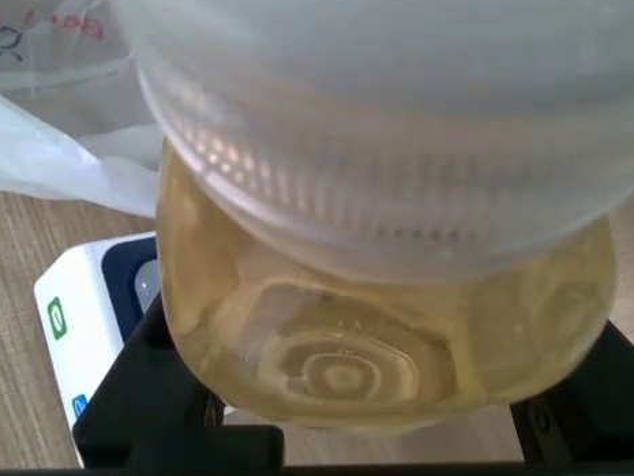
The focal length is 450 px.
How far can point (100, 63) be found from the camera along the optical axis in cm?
29.4

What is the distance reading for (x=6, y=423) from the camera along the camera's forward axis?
196 millimetres

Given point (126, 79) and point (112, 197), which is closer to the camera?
point (112, 197)

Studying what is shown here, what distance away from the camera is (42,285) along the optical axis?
21.2 centimetres

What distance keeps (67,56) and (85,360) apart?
0.201 metres

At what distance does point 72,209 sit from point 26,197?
23 mm

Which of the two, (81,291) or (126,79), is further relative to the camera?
(126,79)

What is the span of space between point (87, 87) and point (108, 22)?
67mm

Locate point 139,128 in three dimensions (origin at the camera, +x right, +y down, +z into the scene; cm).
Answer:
(-11.3, -7.0, 28.1)

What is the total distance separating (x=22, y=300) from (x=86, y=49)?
17.4cm

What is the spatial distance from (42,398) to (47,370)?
0.013m

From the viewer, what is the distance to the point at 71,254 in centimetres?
19.4

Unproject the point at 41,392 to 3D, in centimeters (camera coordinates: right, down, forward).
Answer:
(-13.1, 7.3, 20.9)

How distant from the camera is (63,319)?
0.657 ft

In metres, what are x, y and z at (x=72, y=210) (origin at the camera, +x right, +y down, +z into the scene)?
(-0.140, -0.016, 0.252)

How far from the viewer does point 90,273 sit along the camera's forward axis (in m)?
0.191

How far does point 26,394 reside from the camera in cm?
20.5

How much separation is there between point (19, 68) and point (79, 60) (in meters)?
0.039

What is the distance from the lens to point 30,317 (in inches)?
8.57

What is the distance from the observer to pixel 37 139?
17.1 centimetres
